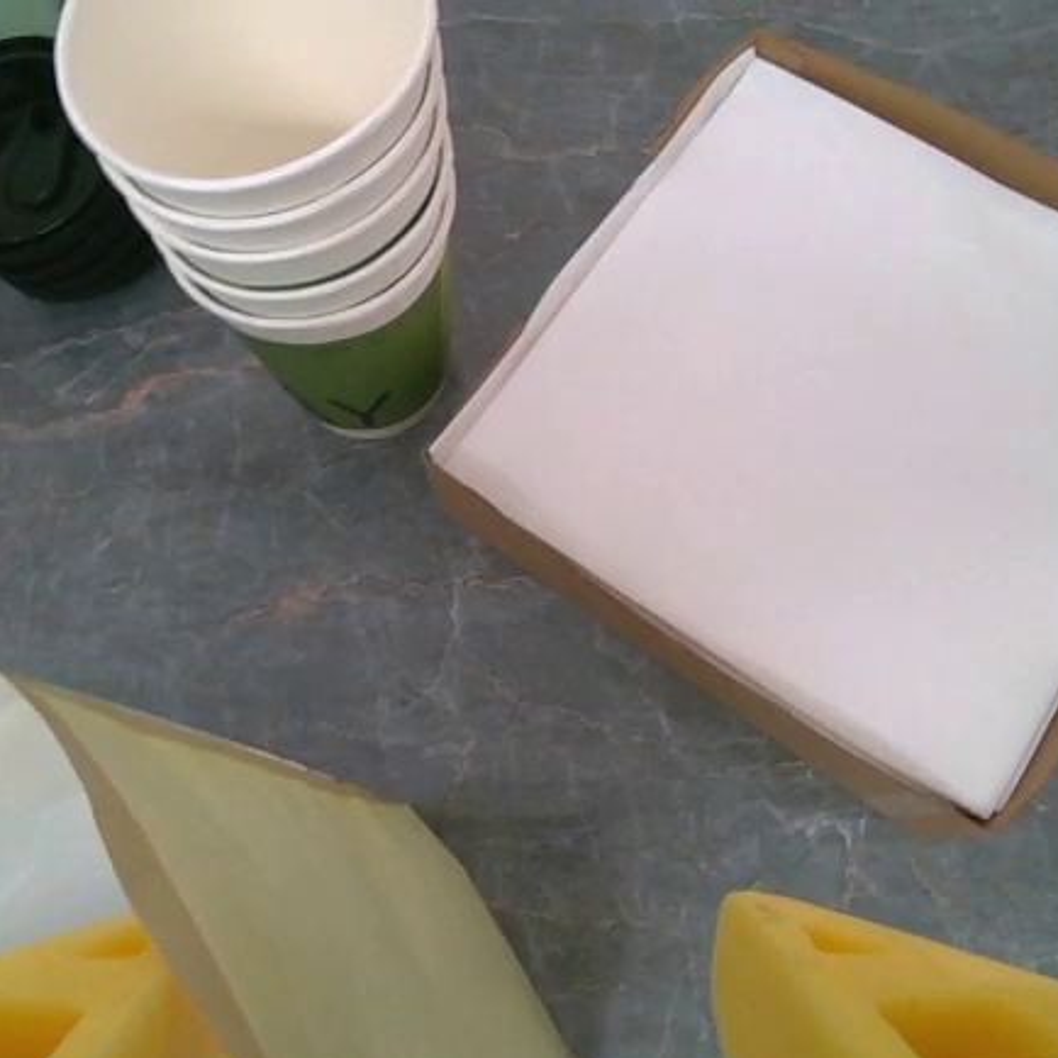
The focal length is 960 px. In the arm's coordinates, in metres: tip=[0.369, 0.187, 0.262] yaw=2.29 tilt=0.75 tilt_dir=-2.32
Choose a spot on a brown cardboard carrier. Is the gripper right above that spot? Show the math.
Brown cardboard carrier: pixel (990, 152)
Spot straight below the gripper: (541, 883)
Offset right in the picture ≈ 0.163 m
Offset up in the picture ≈ 0.245 m
Picture right, in the arm's axes = (cos(yaw), sin(yaw)) = (cos(2.29), sin(2.29)) = (-0.659, 0.752)
Picture up, in the arm's axes = (-sin(yaw), cos(yaw)) = (-0.752, -0.659)
Move = offset right * picture right + offset up * picture up = 0.163 * (-0.659, 0.752) + 0.245 * (-0.752, -0.659) = (-0.292, -0.039) m
Target = tip + move = (0.369, 0.187) + (-0.292, -0.039) = (0.077, 0.148) m
Length of the move = sqrt((-0.292)^2 + (-0.039)^2) = 0.295 m
Lined up (within 0.02 m)? 0.295 >= 0.02, so no
